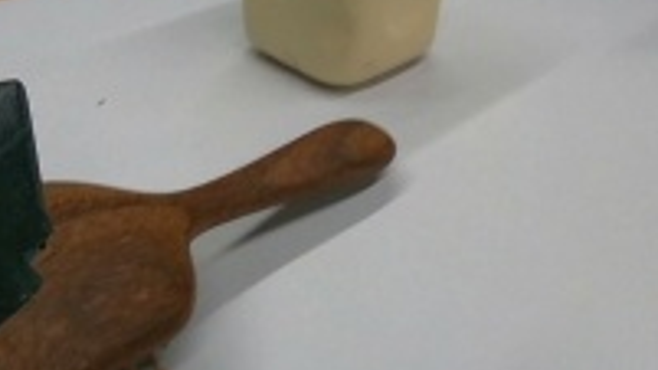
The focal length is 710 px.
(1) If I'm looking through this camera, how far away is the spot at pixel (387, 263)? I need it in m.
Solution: 0.255 metres
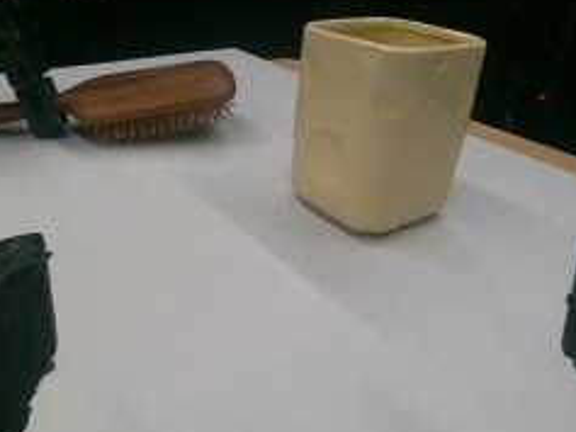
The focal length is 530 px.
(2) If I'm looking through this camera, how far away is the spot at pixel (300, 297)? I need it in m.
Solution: 0.261 metres
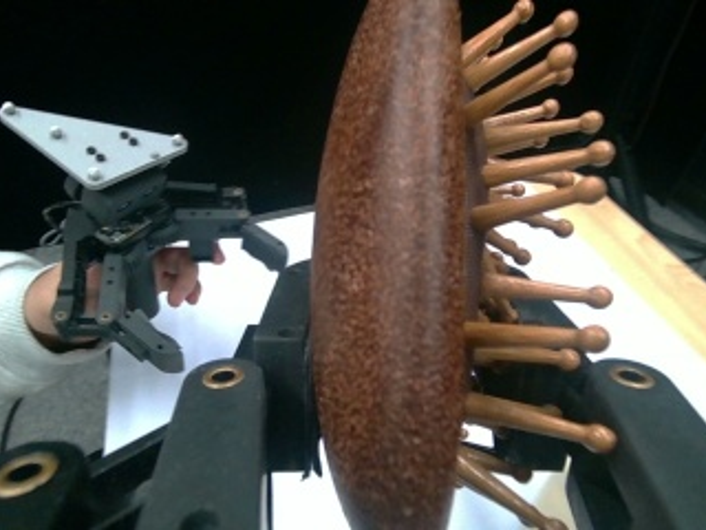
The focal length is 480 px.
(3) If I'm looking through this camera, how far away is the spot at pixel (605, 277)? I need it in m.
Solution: 0.488 metres
